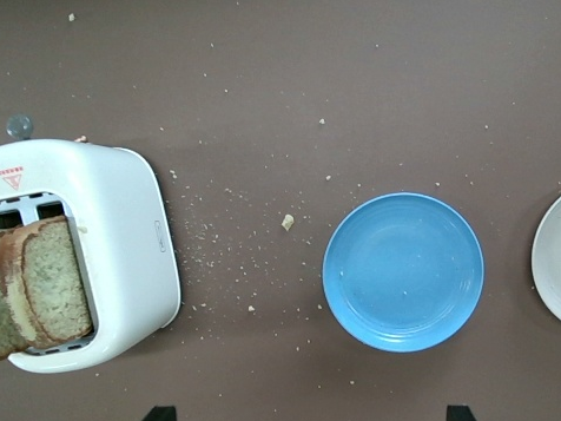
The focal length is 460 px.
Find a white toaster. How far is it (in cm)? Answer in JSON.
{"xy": [25, 182], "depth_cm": 41.3}
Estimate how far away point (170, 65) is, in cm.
55.7
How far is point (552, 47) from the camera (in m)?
0.554
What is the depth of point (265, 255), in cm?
58.2
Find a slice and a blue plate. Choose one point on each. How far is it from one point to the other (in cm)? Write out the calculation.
Slice: pixel (38, 268), depth: about 37.4 cm
Blue plate: pixel (402, 267), depth: about 57.6 cm
Difference in the image plane: about 32.7 cm
Depth difference = 57.6 - 37.4 = 20.2 cm
Straight-line distance = sqrt(difference in the image plane^2 + depth difference^2) = sqrt(32.7^2 + 20.2^2) = 38.4 cm
